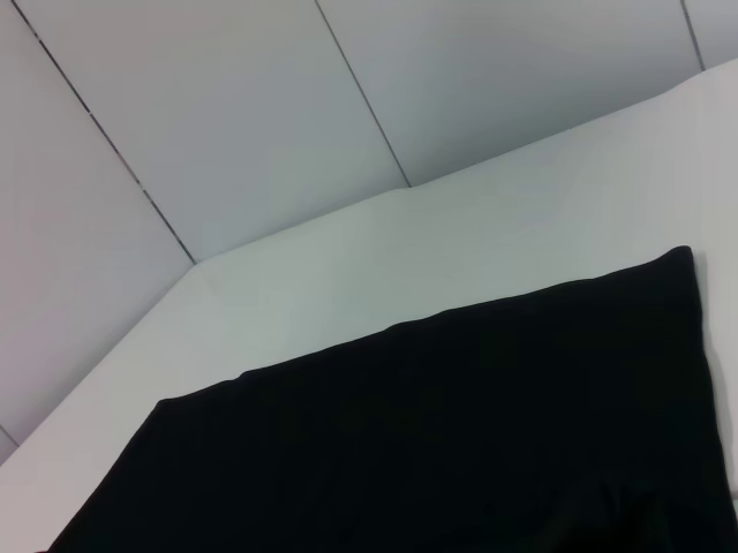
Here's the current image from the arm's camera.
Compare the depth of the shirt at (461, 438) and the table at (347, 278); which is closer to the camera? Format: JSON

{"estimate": "shirt"}

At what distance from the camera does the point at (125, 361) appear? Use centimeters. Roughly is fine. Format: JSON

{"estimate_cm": 92}

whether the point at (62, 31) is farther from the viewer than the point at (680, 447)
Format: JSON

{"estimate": true}

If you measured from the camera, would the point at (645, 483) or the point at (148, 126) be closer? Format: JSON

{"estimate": "point at (645, 483)"}

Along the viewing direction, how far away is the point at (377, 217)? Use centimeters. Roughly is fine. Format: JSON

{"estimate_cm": 92}

